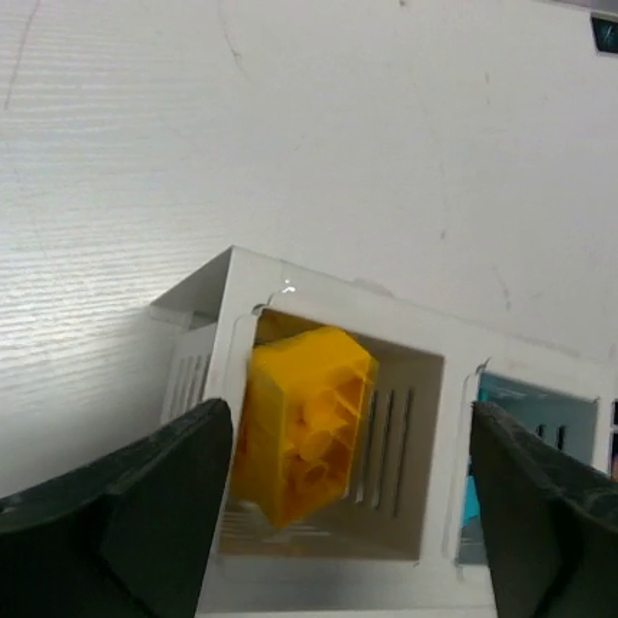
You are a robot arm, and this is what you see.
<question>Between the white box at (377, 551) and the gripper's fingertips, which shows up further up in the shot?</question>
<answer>the gripper's fingertips</answer>
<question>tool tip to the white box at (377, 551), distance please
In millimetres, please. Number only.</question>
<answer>77</answer>
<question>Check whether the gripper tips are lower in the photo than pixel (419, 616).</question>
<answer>no</answer>
